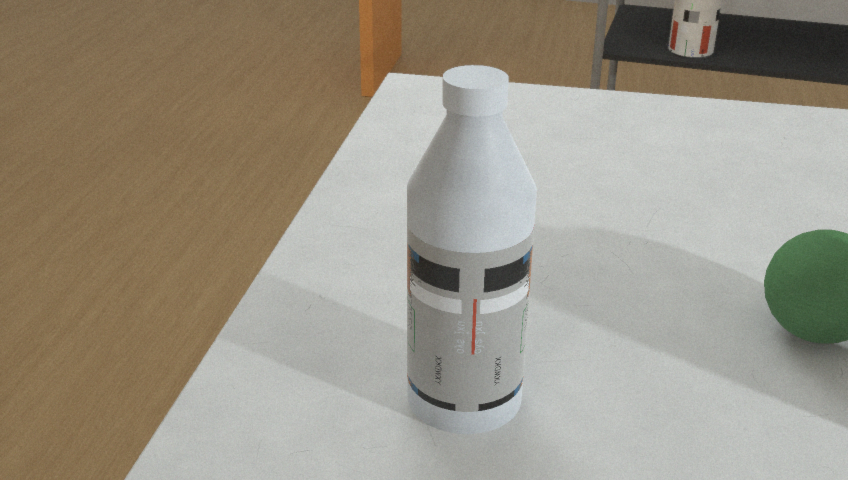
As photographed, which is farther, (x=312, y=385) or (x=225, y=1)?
(x=225, y=1)

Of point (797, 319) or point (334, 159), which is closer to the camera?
point (797, 319)

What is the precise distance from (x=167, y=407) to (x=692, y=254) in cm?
126.2

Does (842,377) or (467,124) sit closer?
(467,124)

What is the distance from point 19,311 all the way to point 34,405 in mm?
315

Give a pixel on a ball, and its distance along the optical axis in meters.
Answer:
(811, 286), 0.553 meters

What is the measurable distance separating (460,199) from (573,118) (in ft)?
1.47

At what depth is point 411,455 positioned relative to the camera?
50.3 cm

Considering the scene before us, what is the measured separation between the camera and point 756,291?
2.089 ft

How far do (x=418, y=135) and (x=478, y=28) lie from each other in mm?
2773

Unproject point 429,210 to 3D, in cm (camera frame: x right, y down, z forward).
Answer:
(0.3, -1.4, 45.9)

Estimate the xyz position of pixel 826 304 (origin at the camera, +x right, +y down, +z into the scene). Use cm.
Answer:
(22.4, 3.6, 55.1)

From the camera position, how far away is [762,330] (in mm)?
600

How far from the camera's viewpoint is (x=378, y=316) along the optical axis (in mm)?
609

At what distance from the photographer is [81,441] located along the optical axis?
1655 millimetres

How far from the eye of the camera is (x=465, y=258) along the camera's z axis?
0.46 m

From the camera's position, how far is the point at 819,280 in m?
0.55

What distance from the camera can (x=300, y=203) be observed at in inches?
93.86
